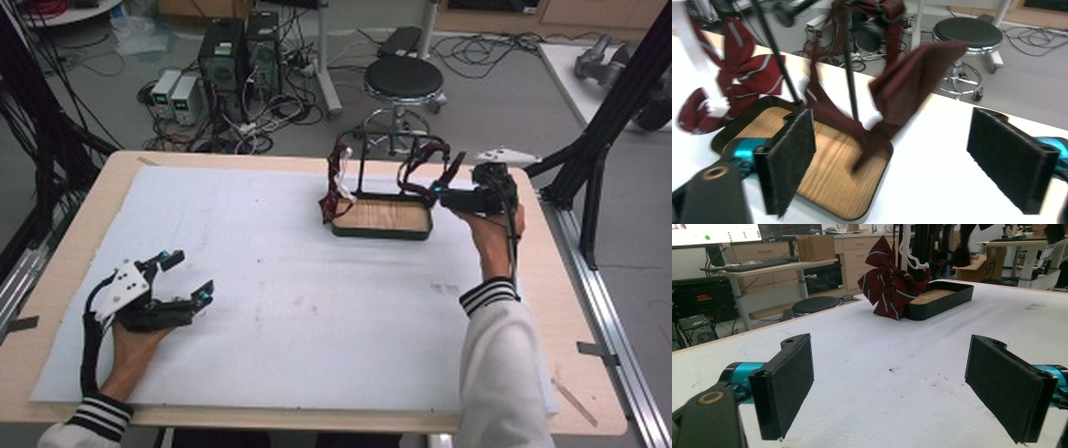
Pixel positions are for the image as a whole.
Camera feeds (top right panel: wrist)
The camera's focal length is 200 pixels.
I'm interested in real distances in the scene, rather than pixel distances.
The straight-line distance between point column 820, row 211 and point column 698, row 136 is 20.8 cm.
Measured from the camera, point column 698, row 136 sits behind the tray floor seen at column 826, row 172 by 4.3 cm.
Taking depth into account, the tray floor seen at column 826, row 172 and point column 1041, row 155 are 20.3 cm apart.
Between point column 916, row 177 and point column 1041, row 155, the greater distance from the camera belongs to point column 916, row 177.
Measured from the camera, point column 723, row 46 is 21.1 cm away.
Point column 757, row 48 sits 45.5 cm from the camera.
